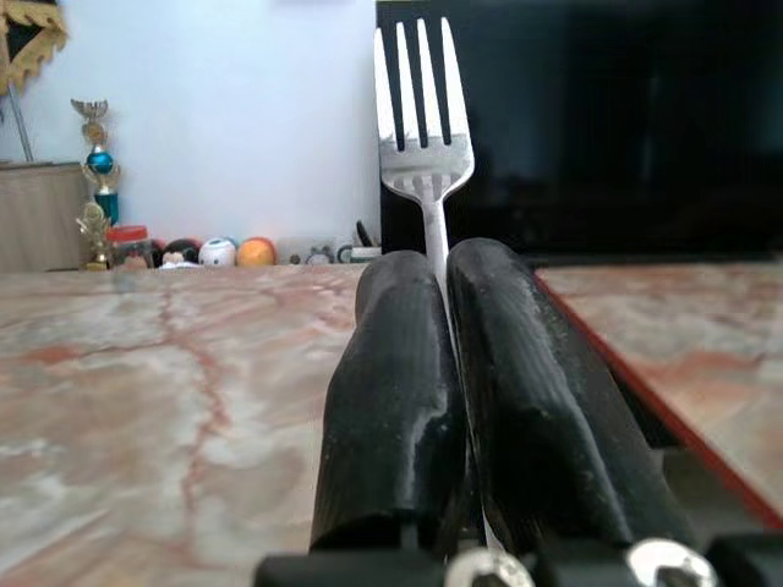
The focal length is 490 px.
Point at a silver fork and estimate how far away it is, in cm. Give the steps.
Location: (420, 174)
Edge pixels: (381, 162), (473, 157)
Span in the image = √((473 − 381)² + (162 − 157)²) = 92 px
Physical span ≈ 2.2 cm
Distance from the camera = focal length × physical span ÷ span in the image = 490 × 2.2 ÷ 92 = 11.7 cm
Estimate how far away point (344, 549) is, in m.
0.06
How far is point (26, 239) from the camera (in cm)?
116.6
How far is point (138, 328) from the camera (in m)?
0.58
